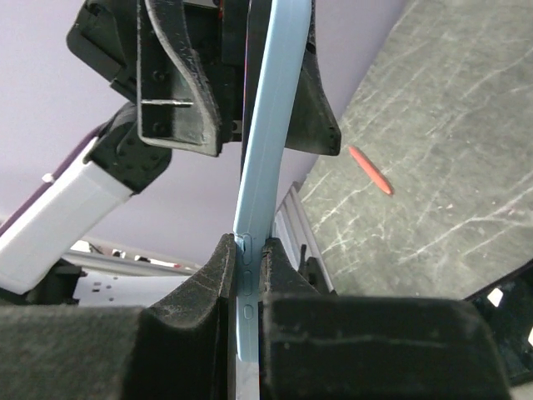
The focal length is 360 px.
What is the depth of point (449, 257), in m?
0.37
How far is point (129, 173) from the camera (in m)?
0.33
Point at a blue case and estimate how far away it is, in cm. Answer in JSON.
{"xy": [269, 125], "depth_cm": 12.3}
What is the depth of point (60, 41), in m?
0.56
